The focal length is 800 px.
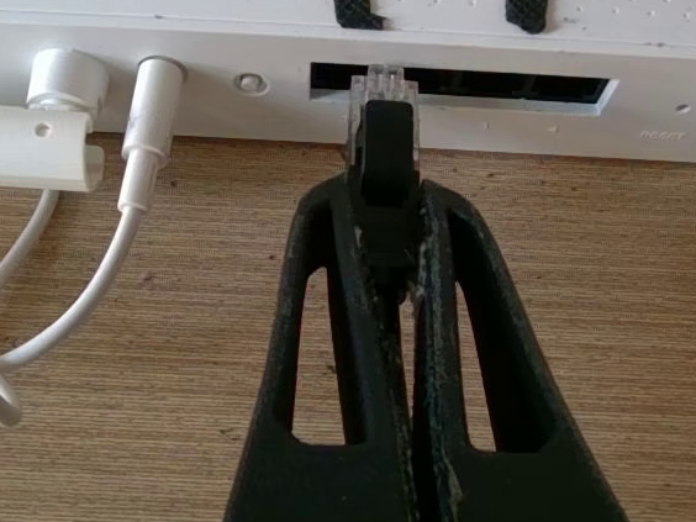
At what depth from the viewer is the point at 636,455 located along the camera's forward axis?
0.157 metres

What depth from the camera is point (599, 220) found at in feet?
0.595

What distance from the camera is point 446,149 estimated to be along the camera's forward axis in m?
0.188

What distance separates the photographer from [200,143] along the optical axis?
18.4 centimetres

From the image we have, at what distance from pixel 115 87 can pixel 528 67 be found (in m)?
0.084

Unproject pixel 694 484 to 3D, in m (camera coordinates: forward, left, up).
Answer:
(0.155, -0.066, -0.042)

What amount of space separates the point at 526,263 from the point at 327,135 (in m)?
0.053

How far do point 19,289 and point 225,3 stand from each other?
7.5cm

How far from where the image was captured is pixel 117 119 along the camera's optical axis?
173mm

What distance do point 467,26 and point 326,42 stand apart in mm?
27

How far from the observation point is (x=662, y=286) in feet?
0.573

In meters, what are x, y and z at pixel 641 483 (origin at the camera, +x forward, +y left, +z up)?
(0.155, -0.056, -0.042)

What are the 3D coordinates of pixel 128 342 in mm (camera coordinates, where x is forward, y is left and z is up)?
(163, 46, -17)

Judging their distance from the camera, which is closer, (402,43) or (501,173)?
(402,43)

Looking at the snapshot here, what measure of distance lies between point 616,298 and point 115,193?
0.112 meters

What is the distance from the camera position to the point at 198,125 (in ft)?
0.575

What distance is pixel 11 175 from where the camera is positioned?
147 mm

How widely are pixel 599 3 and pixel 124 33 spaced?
9.2 cm

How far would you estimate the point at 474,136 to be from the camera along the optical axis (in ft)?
0.584
